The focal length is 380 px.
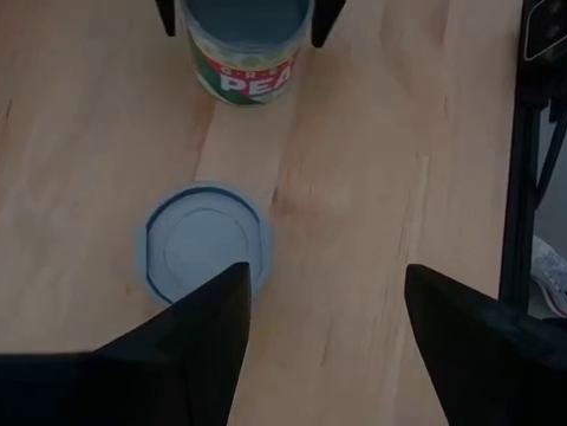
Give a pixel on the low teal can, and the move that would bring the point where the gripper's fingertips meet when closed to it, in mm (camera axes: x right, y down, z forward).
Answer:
(247, 65), offset (-32, -93, 82)

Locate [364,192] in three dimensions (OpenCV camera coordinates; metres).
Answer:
(0.050, -0.013, 0.234)

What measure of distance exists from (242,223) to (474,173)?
15.8 cm

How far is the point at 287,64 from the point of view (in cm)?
20.3

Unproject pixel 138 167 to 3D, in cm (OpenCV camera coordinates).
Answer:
(-8.2, -2.6, 22.0)

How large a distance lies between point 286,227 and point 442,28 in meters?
0.180

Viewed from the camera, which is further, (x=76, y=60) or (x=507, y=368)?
(x=76, y=60)

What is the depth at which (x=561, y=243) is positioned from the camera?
1062 mm

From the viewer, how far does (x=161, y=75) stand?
0.760 ft

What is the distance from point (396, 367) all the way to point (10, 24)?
298 mm

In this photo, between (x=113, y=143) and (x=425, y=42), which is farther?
(x=425, y=42)

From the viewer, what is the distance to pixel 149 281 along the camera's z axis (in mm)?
178

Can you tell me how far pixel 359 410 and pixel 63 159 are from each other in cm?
21.5

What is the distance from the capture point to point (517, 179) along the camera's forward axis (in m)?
0.248

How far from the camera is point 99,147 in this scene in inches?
8.62

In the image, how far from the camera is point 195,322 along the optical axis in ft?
0.225

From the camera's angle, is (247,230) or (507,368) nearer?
(507,368)

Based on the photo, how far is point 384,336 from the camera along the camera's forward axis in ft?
0.717
